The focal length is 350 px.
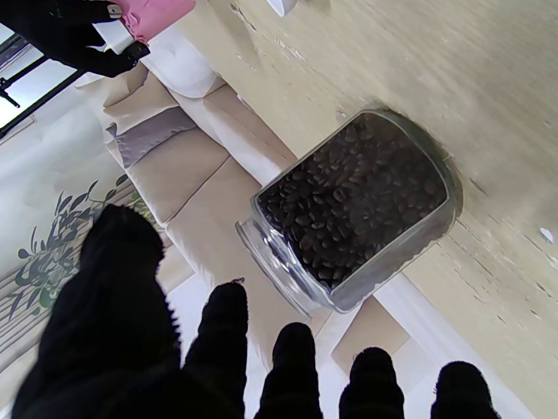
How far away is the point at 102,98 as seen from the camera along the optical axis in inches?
40.57

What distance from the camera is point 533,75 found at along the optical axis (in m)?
0.137

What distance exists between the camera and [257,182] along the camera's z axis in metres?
0.729

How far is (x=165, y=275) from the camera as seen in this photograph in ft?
2.204

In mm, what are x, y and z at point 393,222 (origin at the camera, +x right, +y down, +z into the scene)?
(75, 9, 227)

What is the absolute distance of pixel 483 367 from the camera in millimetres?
500

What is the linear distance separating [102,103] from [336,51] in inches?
37.31

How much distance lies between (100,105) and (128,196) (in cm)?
39.9

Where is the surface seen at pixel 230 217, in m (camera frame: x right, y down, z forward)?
(-0.095, 0.016, 0.695)

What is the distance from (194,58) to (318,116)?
718 millimetres

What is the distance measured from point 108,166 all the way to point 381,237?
0.802 meters

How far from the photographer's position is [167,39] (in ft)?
3.478

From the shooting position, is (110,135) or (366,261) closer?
(366,261)

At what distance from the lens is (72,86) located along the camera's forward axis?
41.24 inches

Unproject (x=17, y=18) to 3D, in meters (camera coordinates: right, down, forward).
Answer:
(-0.280, -0.204, 0.389)

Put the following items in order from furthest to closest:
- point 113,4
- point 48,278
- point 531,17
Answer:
point 48,278
point 113,4
point 531,17

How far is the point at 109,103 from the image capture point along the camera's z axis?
3.346 ft

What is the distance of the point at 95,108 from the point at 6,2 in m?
0.674

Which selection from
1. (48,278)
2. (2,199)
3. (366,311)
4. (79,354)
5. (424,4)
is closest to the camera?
(79,354)

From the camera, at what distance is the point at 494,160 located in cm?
19.1

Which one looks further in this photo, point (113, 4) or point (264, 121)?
point (264, 121)

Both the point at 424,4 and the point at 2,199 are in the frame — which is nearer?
the point at 424,4

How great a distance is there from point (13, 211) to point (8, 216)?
1.7 cm
